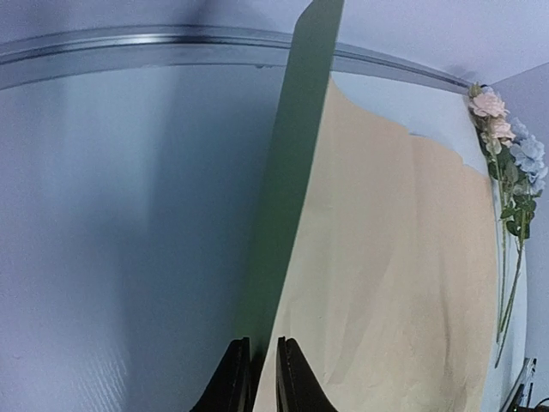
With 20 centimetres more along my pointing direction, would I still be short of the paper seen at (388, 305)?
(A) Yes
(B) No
B

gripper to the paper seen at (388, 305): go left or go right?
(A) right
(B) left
A

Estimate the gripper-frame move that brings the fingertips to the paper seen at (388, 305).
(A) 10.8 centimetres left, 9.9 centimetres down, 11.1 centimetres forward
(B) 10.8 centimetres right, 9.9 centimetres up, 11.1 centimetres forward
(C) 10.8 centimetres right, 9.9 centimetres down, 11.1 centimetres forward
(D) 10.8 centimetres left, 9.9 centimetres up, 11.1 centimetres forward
C

